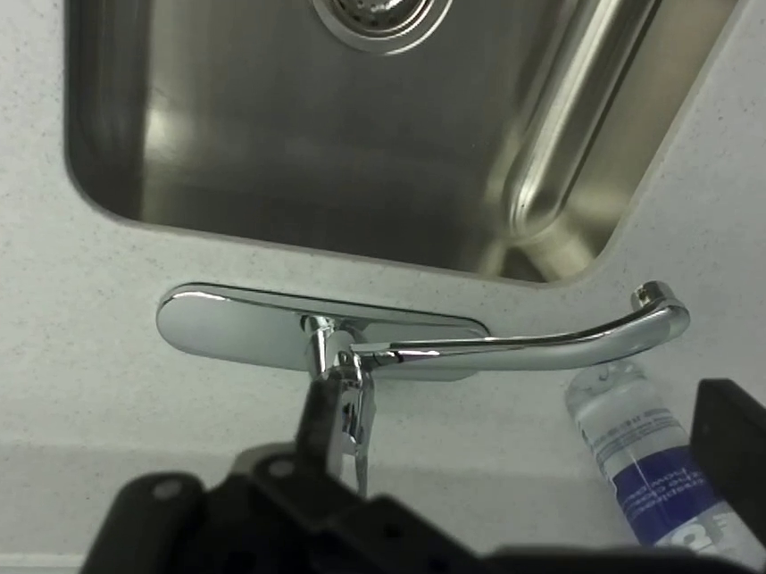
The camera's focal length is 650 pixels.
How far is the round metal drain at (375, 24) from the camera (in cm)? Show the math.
Actual size ≈ 9.4 cm
Edges: (323, 24), (438, 24)
Size in pixels = 438 − 323 = 115 px
Depth = focal length × actual size ÷ size in pixels = 650 × 9.4 ÷ 115 = 53.1 cm
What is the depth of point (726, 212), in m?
0.496
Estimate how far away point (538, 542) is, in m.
0.581
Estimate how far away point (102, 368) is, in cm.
48.6
